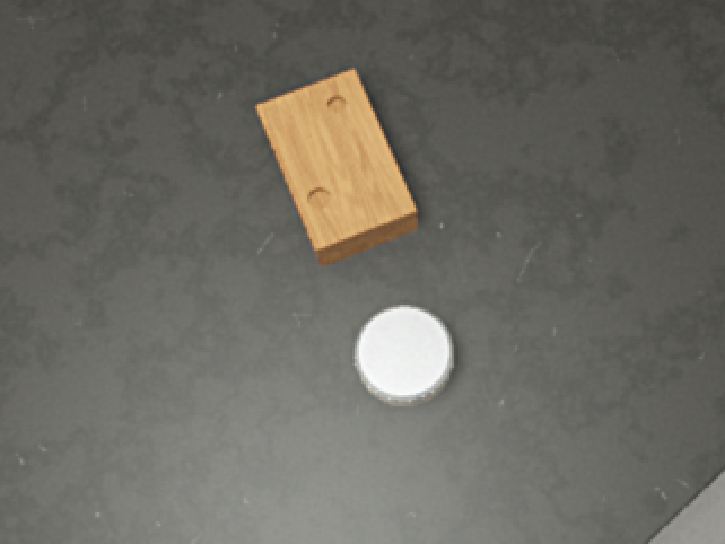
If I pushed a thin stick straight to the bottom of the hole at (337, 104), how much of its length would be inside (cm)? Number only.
1
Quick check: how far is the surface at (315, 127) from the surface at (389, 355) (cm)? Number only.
22
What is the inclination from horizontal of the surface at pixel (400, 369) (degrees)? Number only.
0
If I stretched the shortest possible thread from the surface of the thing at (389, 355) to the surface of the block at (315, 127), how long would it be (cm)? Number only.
7
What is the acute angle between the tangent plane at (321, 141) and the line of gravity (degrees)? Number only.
90
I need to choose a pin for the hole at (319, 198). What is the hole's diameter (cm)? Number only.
2
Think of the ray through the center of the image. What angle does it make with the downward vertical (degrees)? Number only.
18
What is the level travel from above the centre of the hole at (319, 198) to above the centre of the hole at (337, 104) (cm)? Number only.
9
